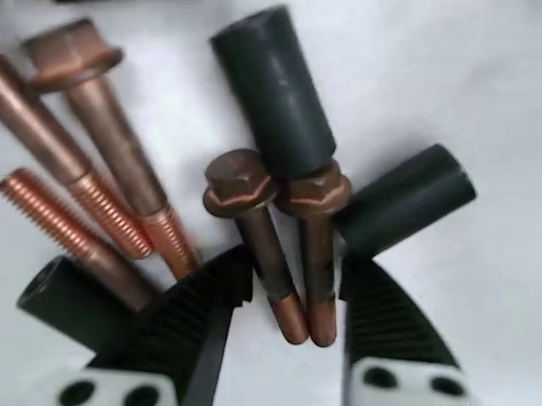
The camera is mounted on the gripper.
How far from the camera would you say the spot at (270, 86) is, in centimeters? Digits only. 8.8
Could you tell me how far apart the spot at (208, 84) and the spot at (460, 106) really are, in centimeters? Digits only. 7.1
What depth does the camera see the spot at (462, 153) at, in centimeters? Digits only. 11.6
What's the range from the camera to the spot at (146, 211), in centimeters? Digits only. 11.2
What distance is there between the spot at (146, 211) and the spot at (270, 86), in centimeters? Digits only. 5.3
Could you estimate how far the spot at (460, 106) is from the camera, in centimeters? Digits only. 10.9
